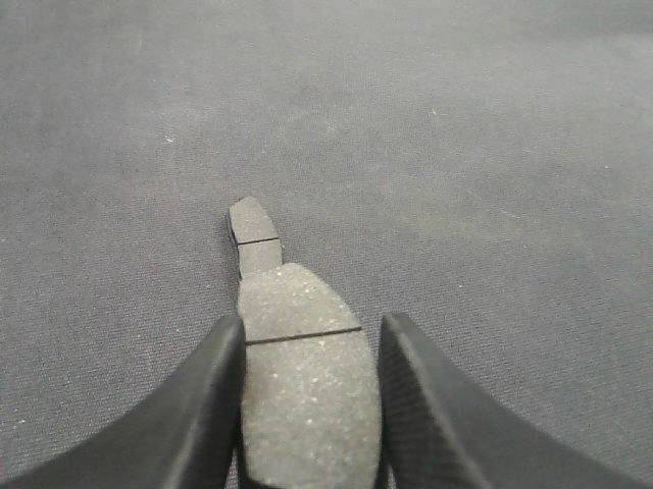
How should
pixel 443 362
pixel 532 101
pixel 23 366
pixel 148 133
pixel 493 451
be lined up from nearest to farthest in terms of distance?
pixel 493 451, pixel 443 362, pixel 23 366, pixel 148 133, pixel 532 101

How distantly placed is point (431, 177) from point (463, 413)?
1.366ft

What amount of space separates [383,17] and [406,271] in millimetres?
424

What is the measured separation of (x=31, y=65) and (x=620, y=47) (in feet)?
2.430

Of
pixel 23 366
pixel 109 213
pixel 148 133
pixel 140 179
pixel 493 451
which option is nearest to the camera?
pixel 493 451

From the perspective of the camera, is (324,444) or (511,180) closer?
(324,444)

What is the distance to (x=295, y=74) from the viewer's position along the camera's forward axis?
1.874 feet

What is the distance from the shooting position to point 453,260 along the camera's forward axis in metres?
0.415

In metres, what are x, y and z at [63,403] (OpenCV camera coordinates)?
(-0.154, 0.112, 0.313)

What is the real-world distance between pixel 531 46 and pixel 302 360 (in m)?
0.685

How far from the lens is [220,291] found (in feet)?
1.227

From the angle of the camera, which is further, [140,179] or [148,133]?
[148,133]

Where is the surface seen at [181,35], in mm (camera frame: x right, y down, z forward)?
(-158, -223, 602)

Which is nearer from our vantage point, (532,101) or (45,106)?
(45,106)

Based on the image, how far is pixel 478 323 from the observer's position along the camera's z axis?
37.8cm

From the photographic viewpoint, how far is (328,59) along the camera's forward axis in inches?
23.58

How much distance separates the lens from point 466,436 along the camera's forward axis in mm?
71

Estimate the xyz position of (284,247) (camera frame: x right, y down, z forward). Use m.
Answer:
(-0.025, 0.020, 0.406)

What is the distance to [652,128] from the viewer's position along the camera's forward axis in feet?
1.874

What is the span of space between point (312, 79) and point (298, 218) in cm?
21.0

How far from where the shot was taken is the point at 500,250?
0.427m

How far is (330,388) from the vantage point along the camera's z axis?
10.8 cm

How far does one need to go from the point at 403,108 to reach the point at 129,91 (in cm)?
28.9
